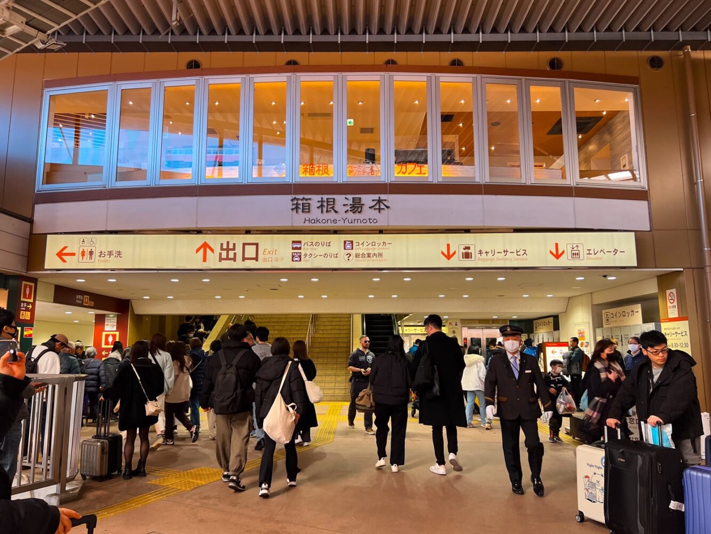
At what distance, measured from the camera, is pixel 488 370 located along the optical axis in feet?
16.7

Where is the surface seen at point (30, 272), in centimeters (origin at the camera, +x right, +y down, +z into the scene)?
(-623, 11, 930)

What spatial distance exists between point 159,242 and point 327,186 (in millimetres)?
3225

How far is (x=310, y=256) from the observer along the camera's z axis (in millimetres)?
8766

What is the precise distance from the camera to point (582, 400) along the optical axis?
615 cm

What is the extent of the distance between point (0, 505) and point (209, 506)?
301 centimetres

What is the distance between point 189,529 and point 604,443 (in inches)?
139

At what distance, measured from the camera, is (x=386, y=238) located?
884 cm

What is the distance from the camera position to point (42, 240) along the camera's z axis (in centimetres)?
932

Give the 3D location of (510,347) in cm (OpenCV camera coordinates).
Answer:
(159, 82, 499)

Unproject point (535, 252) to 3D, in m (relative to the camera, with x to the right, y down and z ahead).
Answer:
(3.25, -0.26, 8.77)

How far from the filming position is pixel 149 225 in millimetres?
8992

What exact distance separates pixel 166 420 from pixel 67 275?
429 cm

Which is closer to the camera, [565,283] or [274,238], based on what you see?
[274,238]

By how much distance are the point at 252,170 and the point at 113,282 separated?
4.16m

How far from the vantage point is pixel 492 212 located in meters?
8.99

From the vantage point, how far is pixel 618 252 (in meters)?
8.86

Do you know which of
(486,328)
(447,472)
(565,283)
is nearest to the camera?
(447,472)

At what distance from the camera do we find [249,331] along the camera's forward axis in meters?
7.28

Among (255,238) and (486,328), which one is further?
(486,328)

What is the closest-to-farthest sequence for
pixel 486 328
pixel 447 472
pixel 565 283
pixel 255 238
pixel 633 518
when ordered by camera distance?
pixel 633 518 → pixel 447 472 → pixel 255 238 → pixel 565 283 → pixel 486 328

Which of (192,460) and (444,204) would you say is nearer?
(192,460)

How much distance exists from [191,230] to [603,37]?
28.6ft
